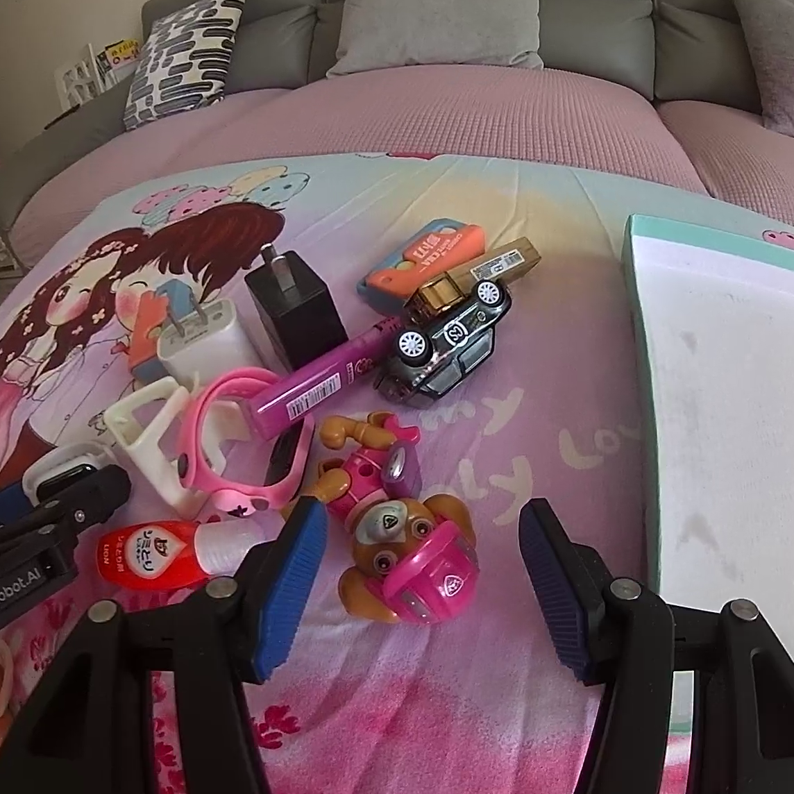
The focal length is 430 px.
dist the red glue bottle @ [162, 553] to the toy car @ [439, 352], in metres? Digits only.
0.131
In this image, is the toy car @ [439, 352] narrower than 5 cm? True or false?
True.
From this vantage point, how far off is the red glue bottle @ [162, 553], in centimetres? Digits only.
13.0
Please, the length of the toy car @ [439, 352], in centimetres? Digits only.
6.8
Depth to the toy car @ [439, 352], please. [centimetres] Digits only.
16.3
